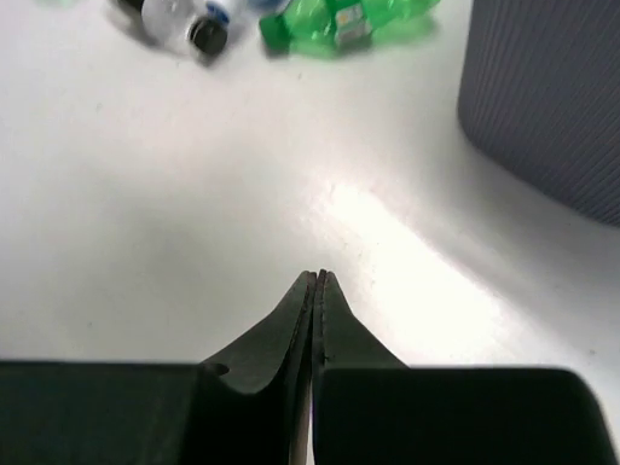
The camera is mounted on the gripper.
1. please estimate depth for the point at [163, 29]
Answer in inches.
About 17.1 inches
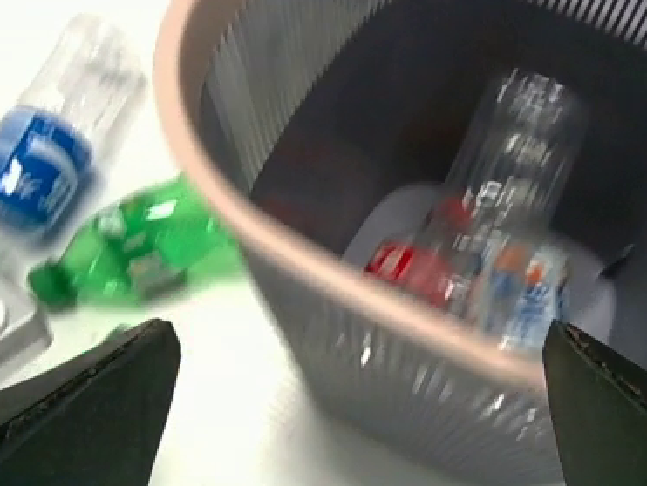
2. please estimate depth for the point at [250, 126]
Answer in inches.
About 10.5 inches
